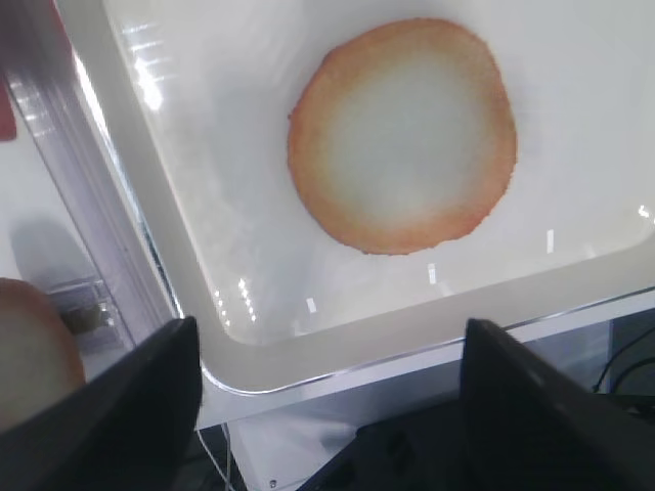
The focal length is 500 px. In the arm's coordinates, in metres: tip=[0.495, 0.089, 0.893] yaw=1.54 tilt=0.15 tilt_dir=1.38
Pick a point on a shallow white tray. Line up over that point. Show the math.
Shallow white tray: at (199, 81)
Going straight down, the gripper lands at: (294, 197)
Gap right in the image ≈ -0.034 m
Gap up in the image ≈ 0.048 m
Image right, in the arm's axes = (cos(yaw), sin(yaw)) = (cos(1.54), sin(1.54)) = (0.031, 1.000)
Image up, in the arm's axes = (-sin(yaw), cos(yaw)) = (-1.000, 0.031)
Move = gap right * image right + gap up * image up = -0.034 * (0.031, 1.000) + 0.048 * (-1.000, 0.031) = (-0.049, -0.033) m
Goal = tip + move = (0.495, 0.089) + (-0.049, -0.033) = (0.446, 0.056) m
Length of the move = sqrt((-0.049)^2 + (-0.033)^2) = 0.059 m
Lined up before the move (within 0.02 m)? 0.059 >= 0.02, so no
